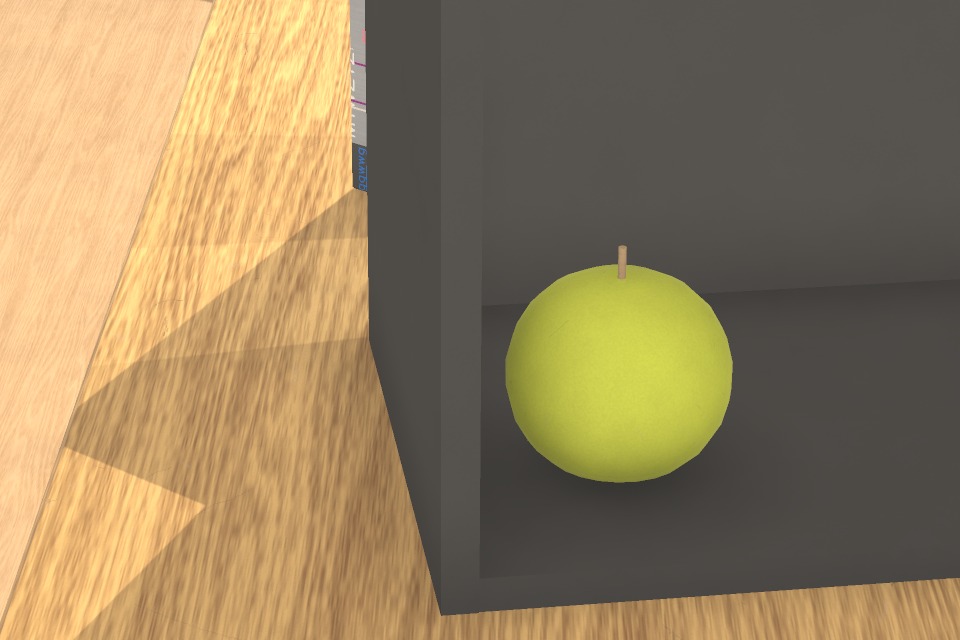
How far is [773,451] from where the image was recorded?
840 millimetres

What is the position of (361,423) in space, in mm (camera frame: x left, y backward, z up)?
(40, -881, -35)

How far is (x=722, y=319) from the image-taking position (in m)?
0.932

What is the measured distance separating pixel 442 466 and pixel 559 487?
7.8 cm

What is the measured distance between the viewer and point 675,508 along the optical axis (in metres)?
0.805

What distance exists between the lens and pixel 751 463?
2.729ft

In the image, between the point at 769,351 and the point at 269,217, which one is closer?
the point at 769,351

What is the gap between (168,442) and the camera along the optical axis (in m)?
0.867

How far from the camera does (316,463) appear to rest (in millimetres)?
854

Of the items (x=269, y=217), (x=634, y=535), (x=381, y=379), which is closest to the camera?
(x=634, y=535)

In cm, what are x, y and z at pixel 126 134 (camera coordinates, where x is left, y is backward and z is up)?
(39.6, -293.4, 20.8)

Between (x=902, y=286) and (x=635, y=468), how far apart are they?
0.666 feet

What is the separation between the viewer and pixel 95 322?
2477 millimetres

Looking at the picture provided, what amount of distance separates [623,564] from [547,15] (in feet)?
0.714

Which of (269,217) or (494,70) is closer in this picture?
(494,70)

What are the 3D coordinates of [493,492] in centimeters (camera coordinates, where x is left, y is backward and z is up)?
(-0.4, -81.3, -5.4)

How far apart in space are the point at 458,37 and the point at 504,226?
23.9 centimetres

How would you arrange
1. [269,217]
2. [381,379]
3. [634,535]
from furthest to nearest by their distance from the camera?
[269,217], [381,379], [634,535]

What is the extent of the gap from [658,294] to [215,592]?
161 millimetres

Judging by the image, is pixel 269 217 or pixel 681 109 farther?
pixel 269 217

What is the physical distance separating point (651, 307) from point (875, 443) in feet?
0.338

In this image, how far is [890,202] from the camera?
37.33 inches

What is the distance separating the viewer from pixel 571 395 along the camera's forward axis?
78.6cm
